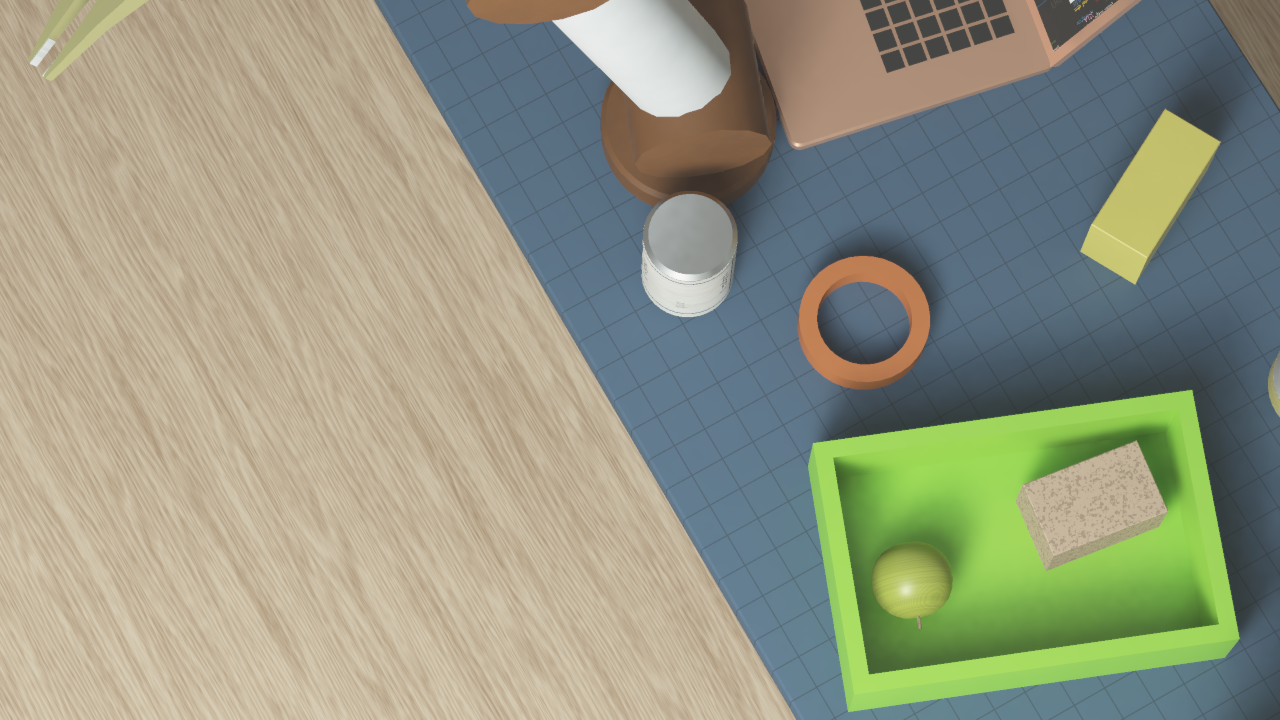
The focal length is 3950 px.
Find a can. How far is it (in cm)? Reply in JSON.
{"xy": [689, 253], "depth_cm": 307.6}
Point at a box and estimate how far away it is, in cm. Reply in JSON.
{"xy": [1150, 196], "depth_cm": 313.0}
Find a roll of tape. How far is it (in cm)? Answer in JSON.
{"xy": [878, 276], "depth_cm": 316.6}
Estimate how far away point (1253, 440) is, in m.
3.155
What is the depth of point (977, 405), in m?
3.160
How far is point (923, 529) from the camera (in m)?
3.130
